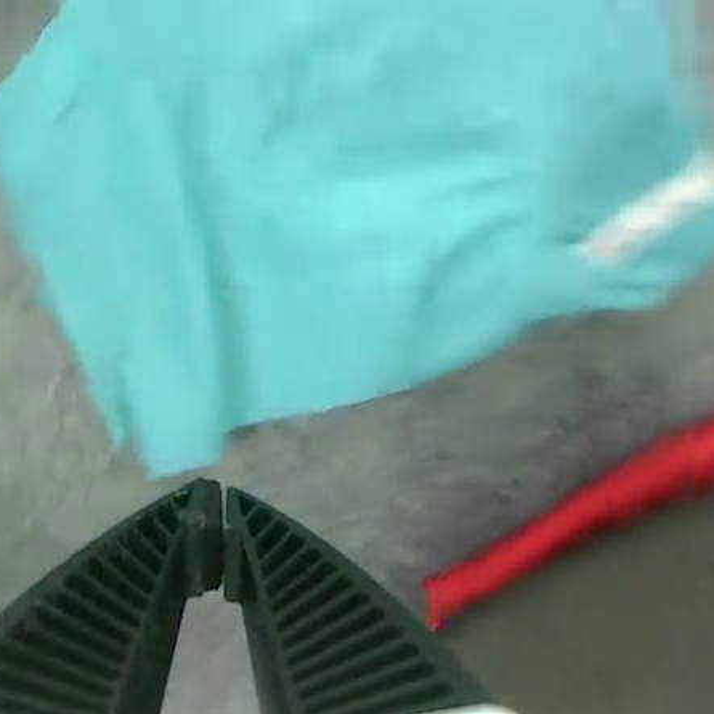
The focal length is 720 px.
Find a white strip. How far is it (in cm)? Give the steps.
Position in the image: (705, 180)
Edge pixels: (647, 195), (672, 229)
Size in pixels = sqrt((672 - 647)^2 + (229 - 195)^2) = 42 px
True size: about 1.5 cm
Depth = focal length * true size / size in pixels = 720 * 1.5 / 42 = 25.7 cm
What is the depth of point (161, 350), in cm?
23.3
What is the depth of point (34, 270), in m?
0.219
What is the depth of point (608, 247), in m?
0.239
